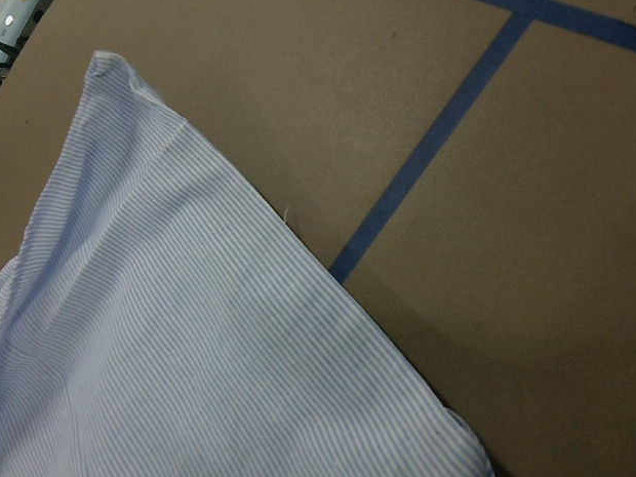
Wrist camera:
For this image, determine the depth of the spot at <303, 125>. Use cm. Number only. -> 24.7
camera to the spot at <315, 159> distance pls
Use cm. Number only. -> 23.7
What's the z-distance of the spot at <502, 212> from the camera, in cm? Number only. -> 18.5
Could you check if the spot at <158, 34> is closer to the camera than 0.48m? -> yes
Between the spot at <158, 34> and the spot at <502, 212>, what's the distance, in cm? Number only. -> 27.3
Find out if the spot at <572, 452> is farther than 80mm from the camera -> yes
